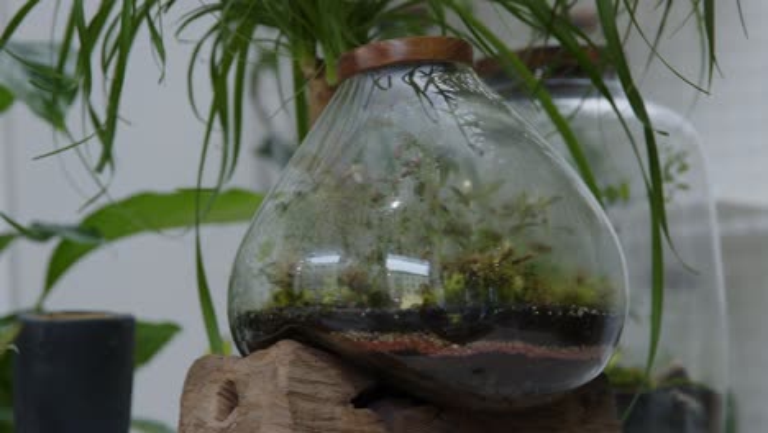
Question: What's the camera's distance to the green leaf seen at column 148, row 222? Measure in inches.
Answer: roughly 51.3in

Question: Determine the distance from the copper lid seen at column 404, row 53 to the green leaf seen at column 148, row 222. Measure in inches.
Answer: roughly 18.5in

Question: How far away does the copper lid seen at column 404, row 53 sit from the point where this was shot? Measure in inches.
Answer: roughly 35.5in

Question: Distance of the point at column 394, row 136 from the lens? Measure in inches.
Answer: roughly 34.6in

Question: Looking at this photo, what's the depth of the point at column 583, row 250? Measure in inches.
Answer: roughly 34.0in

